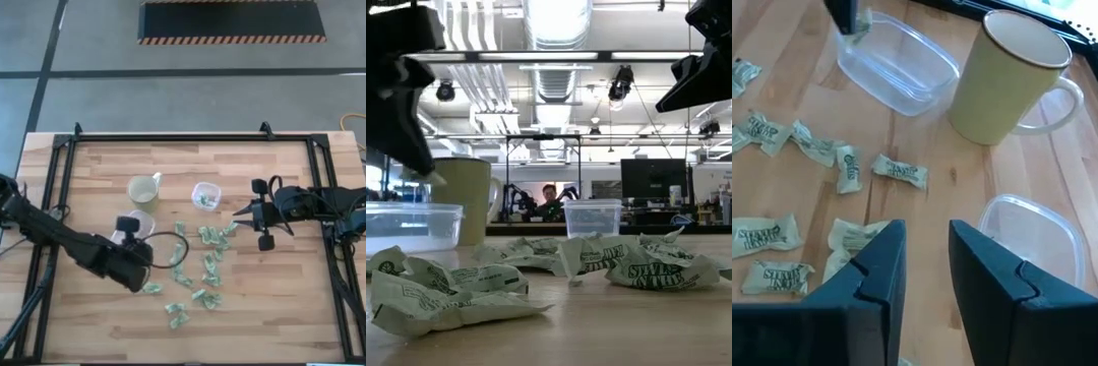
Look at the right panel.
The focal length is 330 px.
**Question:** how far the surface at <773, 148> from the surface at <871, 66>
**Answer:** 5.9 in

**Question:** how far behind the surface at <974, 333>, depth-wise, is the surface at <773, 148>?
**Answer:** 8.4 in

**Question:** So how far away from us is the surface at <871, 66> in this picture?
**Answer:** 14.7 in

